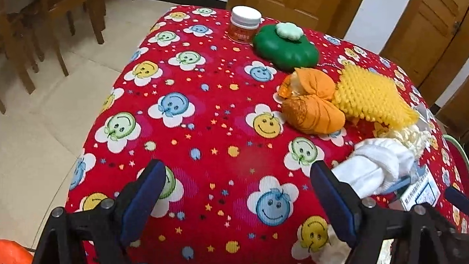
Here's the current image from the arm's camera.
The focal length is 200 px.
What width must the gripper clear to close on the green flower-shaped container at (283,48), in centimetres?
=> That'd be about 9.0 centimetres.
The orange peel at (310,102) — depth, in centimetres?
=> Approximately 17.1 centimetres.
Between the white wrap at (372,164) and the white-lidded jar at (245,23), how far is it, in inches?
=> Close to 8.5 inches.
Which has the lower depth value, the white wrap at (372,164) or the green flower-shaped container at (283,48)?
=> The white wrap is in front.
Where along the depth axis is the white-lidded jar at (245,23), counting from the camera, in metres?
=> Estimated at 0.245 metres.
